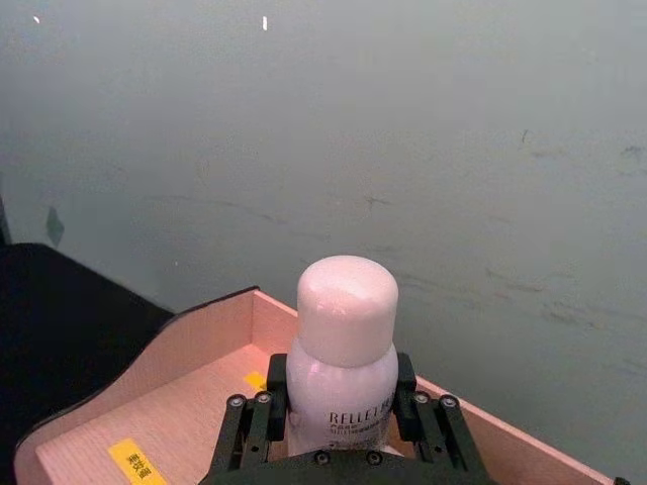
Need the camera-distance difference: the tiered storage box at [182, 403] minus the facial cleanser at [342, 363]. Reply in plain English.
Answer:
The front-to-back separation from the facial cleanser at [342, 363] back to the tiered storage box at [182, 403] is 0.160 m.
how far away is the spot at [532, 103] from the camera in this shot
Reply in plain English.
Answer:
The distance between the camera and the spot at [532, 103] comes out to 0.263 m.
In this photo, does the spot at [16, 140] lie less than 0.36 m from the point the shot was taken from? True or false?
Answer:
False
